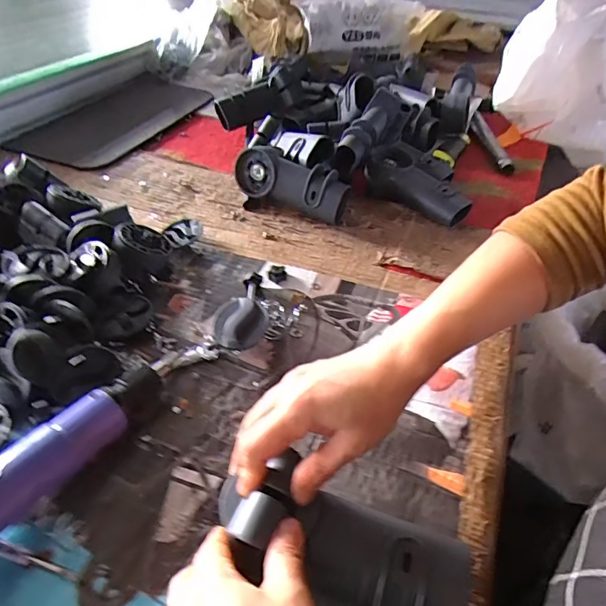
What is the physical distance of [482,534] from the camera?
32.4 cm

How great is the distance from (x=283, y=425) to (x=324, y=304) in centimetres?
23.9

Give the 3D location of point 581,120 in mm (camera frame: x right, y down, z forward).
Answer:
(477, -313, 774)

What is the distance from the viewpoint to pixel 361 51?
960 mm

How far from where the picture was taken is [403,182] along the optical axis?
2.095 feet

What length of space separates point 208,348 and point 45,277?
0.566 ft

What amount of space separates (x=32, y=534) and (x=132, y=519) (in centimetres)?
6.6

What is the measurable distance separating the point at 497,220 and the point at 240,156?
1.220 ft

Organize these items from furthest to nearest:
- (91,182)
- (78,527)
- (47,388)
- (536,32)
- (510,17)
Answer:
1. (510,17)
2. (536,32)
3. (91,182)
4. (47,388)
5. (78,527)

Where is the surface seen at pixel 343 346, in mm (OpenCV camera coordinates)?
(41, 45, 460)

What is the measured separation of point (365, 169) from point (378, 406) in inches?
18.10

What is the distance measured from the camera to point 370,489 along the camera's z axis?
1.132 ft

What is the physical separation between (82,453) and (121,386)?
0.191 ft

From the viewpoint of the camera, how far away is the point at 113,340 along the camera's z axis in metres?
0.45

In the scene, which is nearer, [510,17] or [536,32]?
[536,32]

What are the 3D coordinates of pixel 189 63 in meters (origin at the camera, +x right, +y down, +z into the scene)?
(-0.247, -0.520, 0.977)

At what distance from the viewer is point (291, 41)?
0.98m

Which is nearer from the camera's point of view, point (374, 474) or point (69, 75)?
point (374, 474)

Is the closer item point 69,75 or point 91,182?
point 91,182

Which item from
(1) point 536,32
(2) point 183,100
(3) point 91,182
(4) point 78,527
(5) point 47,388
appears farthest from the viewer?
(2) point 183,100

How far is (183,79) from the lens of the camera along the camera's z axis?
97.9 cm

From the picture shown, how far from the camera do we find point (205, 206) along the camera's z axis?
64.8 centimetres

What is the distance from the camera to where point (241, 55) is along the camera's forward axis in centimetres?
103.3
